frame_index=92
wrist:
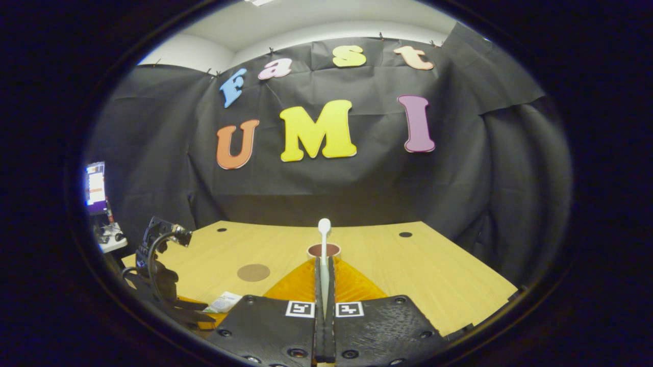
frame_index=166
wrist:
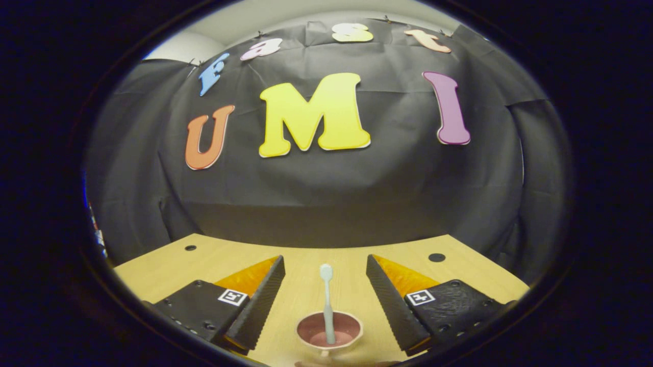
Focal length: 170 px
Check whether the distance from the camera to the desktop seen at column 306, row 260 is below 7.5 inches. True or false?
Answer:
false
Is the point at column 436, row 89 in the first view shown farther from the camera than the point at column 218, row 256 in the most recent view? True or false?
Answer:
true
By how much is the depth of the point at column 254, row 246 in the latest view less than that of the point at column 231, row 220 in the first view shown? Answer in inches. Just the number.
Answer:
11.6
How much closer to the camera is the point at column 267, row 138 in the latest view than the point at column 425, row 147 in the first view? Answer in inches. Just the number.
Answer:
4.9
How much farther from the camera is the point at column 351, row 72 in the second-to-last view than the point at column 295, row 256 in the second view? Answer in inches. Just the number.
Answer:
8.3
